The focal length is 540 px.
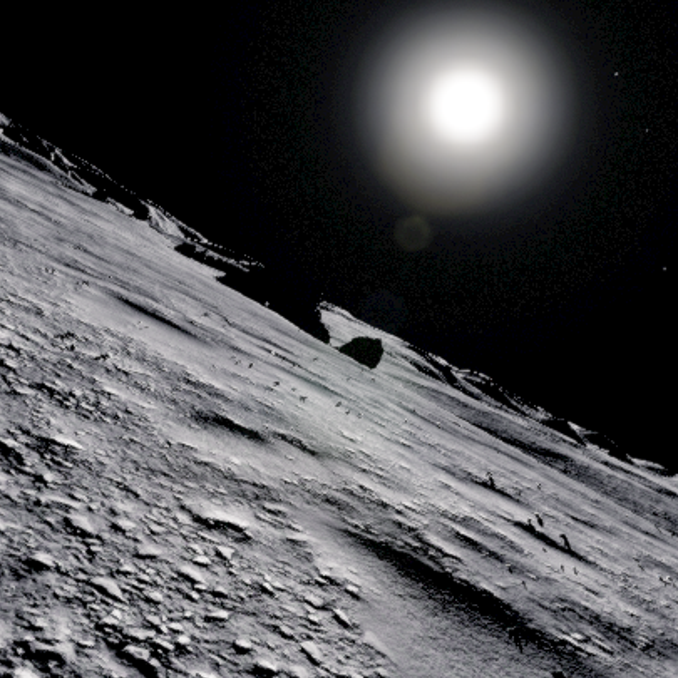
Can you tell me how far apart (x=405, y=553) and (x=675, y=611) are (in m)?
2.38

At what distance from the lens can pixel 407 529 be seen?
100 inches

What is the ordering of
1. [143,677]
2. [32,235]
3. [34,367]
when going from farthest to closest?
[32,235] > [34,367] > [143,677]

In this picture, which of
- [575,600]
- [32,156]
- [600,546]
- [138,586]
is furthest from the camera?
[32,156]

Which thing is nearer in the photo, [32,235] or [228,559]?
[228,559]

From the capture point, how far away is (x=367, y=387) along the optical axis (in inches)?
329

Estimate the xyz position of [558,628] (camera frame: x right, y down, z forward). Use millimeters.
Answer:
(879, 1125, 2186)

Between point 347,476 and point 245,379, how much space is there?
1604 mm

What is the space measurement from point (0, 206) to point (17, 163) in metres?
51.4

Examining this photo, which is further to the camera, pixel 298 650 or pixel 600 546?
pixel 600 546

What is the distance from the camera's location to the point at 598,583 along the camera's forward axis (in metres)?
3.20

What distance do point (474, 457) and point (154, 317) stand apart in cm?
382

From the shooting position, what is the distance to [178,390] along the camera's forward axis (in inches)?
123

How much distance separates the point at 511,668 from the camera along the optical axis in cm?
171

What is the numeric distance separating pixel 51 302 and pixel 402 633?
10.7 ft

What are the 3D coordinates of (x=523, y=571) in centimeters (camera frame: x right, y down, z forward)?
(92, 112, 271)

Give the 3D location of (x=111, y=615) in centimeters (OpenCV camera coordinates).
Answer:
(-44, 54, 122)

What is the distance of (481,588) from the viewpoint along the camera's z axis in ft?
7.34

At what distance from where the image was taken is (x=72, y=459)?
5.89 ft

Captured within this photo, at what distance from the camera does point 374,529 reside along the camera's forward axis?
2352 millimetres

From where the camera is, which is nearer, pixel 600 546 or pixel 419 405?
pixel 600 546

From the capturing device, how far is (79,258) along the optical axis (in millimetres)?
7204

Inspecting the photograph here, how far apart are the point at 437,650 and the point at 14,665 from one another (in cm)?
108
